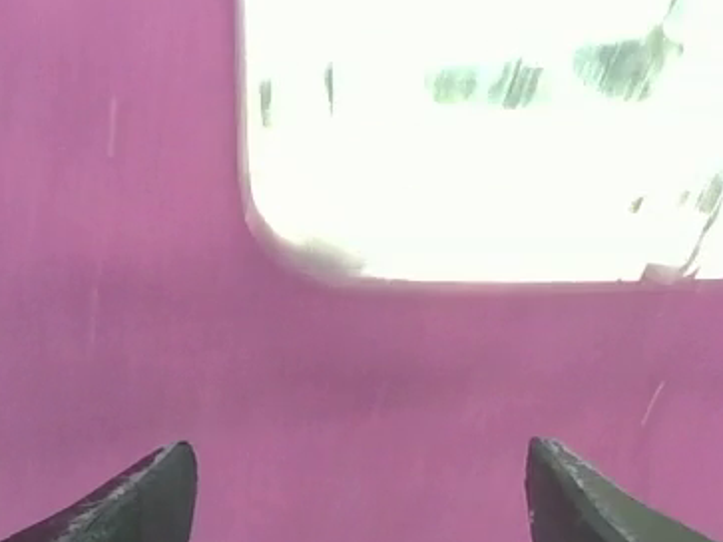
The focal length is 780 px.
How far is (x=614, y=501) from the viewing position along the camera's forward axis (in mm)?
106

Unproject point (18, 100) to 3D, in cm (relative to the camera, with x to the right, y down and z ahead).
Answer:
(-10.1, -5.0, 23.9)

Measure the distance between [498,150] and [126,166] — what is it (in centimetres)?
11.3

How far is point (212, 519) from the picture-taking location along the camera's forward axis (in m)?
0.241

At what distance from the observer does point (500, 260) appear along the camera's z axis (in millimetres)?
239

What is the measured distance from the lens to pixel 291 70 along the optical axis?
23.8cm

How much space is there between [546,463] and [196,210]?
14.8cm

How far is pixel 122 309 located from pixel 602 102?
0.160m

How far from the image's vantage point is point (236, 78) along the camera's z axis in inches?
9.42

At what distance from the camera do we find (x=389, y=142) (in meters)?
0.240

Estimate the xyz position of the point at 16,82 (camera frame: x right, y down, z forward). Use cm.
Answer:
(-10.2, -5.5, 23.9)

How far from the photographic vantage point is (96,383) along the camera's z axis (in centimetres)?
24.0

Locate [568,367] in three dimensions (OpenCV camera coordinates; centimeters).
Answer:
(6.6, 3.1, 24.1)

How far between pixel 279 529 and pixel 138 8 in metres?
0.164

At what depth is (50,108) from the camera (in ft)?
0.784

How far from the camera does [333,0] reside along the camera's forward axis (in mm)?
239

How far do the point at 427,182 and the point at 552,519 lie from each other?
13.6 centimetres

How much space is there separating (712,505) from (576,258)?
93 mm
